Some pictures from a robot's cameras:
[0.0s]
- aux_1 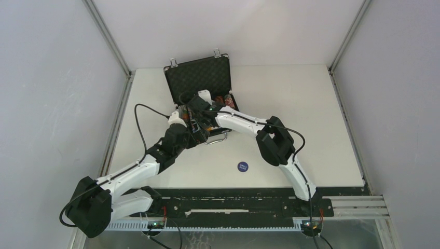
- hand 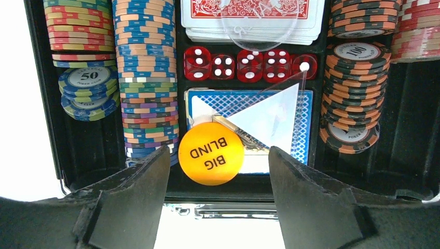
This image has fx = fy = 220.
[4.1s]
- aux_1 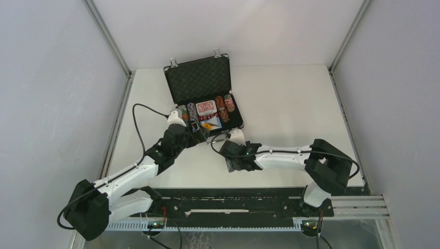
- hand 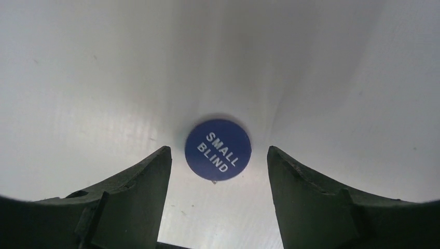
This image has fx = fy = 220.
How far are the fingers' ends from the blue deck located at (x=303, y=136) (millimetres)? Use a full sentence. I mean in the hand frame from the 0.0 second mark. The blue deck located at (x=303, y=136) lies roughly 62 mm from the fingertips.
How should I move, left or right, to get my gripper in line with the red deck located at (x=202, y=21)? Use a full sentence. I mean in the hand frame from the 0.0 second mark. To line up with the red deck located at (x=202, y=21), the gripper must shift left.
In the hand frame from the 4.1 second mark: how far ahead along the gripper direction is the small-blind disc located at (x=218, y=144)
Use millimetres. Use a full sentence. The small-blind disc located at (x=218, y=144) lies ahead of the gripper tips, along the gripper axis, by 7 mm.
